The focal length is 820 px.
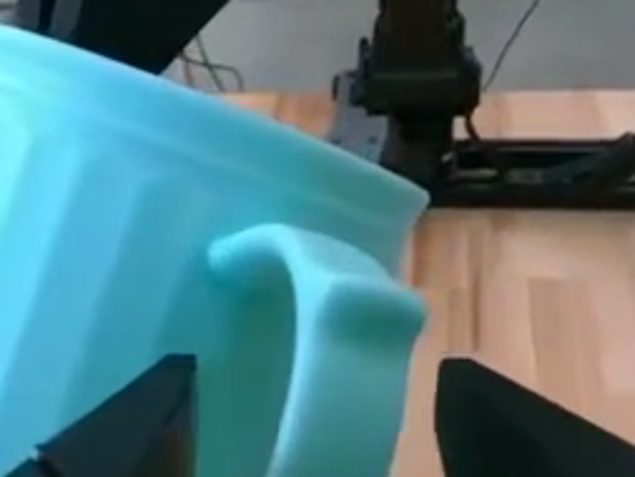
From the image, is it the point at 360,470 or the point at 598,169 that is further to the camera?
the point at 598,169

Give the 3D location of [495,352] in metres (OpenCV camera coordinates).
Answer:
(0.124, 0.081, 0.585)

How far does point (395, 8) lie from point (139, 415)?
0.51 meters

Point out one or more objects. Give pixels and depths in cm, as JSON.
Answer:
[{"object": "handle", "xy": [320, 387], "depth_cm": 9.0}]

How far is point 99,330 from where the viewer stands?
103mm

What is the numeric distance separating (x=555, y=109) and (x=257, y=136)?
2.373ft

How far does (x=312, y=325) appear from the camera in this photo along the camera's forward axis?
91 mm

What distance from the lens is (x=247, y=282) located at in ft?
0.34

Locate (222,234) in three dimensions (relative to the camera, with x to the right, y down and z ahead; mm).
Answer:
(-12, 0, 104)

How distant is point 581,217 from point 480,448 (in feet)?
2.06

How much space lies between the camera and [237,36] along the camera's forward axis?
8.521 ft

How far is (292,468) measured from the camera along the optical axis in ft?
0.29

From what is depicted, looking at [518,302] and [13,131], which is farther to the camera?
[518,302]

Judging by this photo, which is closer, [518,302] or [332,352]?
[332,352]

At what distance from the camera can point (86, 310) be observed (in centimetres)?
10.2

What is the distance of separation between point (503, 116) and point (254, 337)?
705mm

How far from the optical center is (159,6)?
0.531ft

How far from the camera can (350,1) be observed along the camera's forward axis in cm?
270.6
